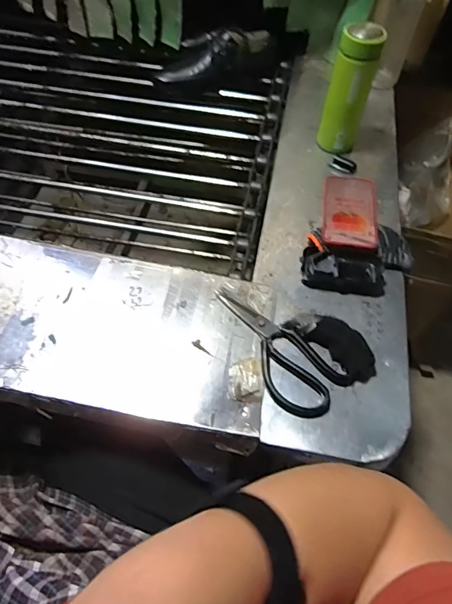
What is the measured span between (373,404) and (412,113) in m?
2.154

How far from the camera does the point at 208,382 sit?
1.717 ft

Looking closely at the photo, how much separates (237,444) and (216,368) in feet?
0.288

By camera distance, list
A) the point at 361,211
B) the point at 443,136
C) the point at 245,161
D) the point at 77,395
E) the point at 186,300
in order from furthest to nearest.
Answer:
1. the point at 443,136
2. the point at 245,161
3. the point at 361,211
4. the point at 186,300
5. the point at 77,395

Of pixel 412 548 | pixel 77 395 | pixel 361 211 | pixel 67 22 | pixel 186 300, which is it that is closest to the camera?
pixel 412 548

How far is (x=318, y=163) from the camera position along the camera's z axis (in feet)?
2.410

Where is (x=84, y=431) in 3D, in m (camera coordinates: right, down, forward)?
(-0.222, 0.201, 0.697)

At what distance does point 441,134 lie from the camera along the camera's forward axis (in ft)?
3.407

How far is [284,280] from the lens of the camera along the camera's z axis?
61.5 centimetres

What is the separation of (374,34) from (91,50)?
0.697m

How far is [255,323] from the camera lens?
1.841ft

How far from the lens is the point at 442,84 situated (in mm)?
2074

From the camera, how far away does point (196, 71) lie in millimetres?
846

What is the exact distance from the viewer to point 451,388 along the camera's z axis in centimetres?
119.1

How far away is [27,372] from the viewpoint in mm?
523

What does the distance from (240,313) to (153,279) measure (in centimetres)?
12.7

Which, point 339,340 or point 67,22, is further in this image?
point 67,22

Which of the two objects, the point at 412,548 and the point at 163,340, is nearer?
the point at 412,548

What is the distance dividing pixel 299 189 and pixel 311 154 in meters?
0.082

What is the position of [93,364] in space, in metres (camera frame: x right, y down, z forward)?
(-0.160, 0.075, 0.533)

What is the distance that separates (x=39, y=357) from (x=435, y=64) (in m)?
2.331

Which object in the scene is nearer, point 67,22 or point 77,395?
point 77,395

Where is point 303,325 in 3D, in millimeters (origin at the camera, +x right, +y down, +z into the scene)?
(95, 29, 542)
